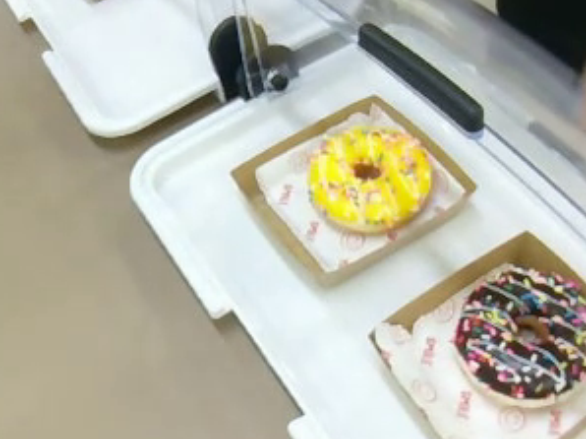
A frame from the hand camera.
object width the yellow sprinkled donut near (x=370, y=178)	0.092 meters
